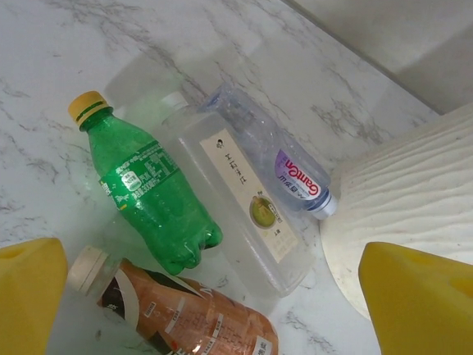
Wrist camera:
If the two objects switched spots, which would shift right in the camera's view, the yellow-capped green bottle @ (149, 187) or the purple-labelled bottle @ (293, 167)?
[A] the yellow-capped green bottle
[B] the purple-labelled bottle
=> A
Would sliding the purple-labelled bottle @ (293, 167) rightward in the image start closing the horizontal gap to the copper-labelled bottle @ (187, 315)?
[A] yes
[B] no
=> B
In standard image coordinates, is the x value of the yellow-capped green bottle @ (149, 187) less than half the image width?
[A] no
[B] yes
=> B
